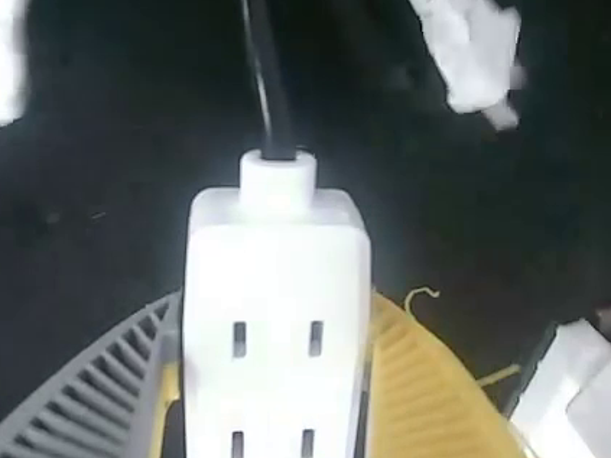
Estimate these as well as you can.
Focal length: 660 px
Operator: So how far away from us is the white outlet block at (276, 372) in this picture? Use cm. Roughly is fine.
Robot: 12 cm
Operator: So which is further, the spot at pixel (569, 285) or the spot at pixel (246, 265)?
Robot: the spot at pixel (569, 285)
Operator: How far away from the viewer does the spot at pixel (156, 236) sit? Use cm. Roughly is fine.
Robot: 19 cm
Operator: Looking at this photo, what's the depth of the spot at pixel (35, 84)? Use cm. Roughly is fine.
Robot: 16 cm
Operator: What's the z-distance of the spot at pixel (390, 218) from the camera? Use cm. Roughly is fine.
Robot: 20 cm
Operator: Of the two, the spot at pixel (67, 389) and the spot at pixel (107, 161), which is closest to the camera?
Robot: the spot at pixel (67, 389)
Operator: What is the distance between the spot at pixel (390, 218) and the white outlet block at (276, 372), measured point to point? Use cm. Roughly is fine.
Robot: 9 cm
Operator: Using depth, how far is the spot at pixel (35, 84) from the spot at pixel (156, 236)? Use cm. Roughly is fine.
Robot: 5 cm
